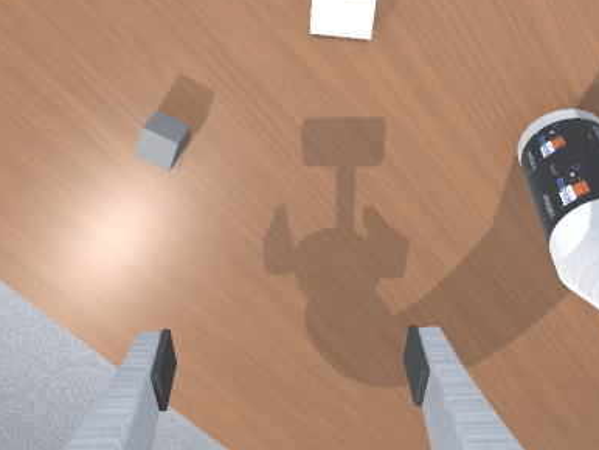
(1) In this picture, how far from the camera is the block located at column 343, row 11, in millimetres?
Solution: 332 millimetres
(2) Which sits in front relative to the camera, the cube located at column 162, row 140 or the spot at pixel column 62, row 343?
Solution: the cube located at column 162, row 140
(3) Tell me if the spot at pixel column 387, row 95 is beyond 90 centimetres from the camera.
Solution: nope
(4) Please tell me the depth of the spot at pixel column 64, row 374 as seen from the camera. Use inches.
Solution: 87.8 inches
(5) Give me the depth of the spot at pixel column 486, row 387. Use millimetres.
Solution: 581 millimetres
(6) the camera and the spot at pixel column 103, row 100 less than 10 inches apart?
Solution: nope
